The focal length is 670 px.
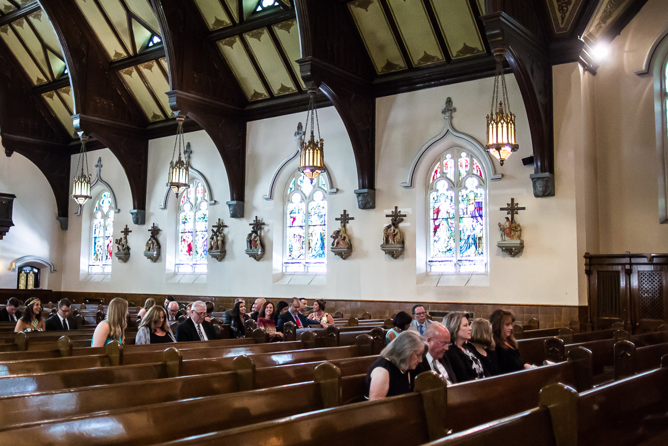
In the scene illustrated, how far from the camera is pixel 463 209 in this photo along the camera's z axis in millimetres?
12592

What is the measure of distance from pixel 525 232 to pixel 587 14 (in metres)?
3.60

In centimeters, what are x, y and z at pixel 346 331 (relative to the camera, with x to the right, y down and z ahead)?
(14, 132, 820)

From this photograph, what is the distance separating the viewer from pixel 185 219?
54.6ft

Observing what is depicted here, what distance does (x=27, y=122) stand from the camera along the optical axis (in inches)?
706

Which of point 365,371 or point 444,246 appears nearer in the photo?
point 365,371

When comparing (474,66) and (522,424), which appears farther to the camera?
(474,66)

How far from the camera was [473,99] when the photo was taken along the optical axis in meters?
12.4

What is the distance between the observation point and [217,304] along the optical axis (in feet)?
50.0

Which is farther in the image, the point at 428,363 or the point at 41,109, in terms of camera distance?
the point at 41,109

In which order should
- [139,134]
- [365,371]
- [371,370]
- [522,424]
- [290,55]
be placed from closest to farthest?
1. [522,424]
2. [371,370]
3. [365,371]
4. [290,55]
5. [139,134]

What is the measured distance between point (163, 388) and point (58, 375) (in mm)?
644

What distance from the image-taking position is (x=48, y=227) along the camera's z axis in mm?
18607

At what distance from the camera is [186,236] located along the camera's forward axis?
54.3 ft

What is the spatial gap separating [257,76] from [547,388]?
497 inches

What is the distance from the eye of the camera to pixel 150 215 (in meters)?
17.1

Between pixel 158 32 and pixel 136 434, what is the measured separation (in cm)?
1341

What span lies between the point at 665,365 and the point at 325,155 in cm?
1038

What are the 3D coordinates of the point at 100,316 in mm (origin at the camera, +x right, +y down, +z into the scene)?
(-4447, 1778, 12363)

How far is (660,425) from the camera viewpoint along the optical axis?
13.7ft

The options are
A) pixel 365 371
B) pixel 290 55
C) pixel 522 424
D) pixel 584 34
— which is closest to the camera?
pixel 522 424

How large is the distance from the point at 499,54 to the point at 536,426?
8.21 m

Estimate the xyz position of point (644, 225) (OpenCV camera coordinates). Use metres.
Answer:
(5.03, 0.03, 11.54)
